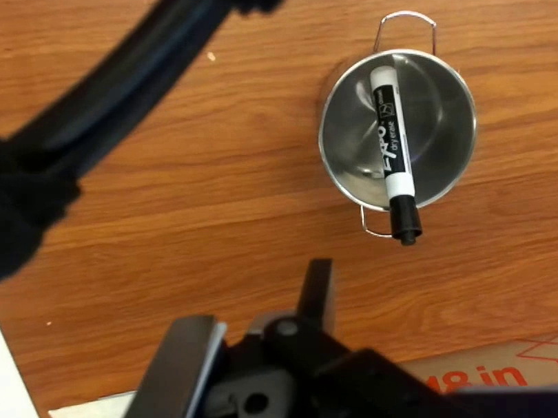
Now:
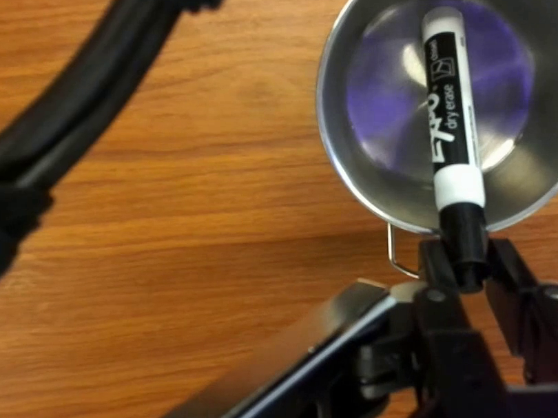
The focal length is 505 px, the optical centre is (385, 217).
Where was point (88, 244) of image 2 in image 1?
[142, 230]
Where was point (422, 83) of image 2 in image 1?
[372, 114]
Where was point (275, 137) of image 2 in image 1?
[272, 149]
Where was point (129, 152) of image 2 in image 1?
[169, 165]
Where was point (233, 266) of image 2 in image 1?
[248, 236]
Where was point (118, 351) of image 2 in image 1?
[168, 300]
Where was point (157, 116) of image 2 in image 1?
[189, 139]
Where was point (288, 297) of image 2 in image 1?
[286, 253]
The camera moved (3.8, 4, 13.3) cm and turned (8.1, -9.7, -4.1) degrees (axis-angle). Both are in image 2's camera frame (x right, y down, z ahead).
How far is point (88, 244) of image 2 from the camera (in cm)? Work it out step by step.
Match in image 1: (142, 230)
Lens distortion: small
Corrected for the turn = (142, 230) rotated by (-8.1, 9.7, 4.1) degrees = (235, 285)
Parallax in x = 235 - 88 = 147 px
Pixels from centre = 235 - 385 = -150 px
Depth = (focal length * move right - pixels from centre * move ahead) / parallax = (505 * 3.8 - (-150) * 13.3) / 147 = (1919 - (-1995)) / 147 = 3914 / 147 = 26.6 cm
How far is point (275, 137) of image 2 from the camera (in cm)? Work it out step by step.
Match in image 1: (272, 149)
Lens distortion: small
Corrected for the turn = (272, 149) rotated by (-8.1, 9.7, 4.1) degrees = (362, 217)
Parallax in x = 362 - 275 = 87 px
Pixels from centre = 362 - 385 = -23 px
Depth = (focal length * move right - pixels from centre * move ahead) / parallax = (505 * 3.8 - (-23) * 13.3) / 87 = (1919 - (-305.9)) / 87 = 2224.9 / 87 = 25.6 cm
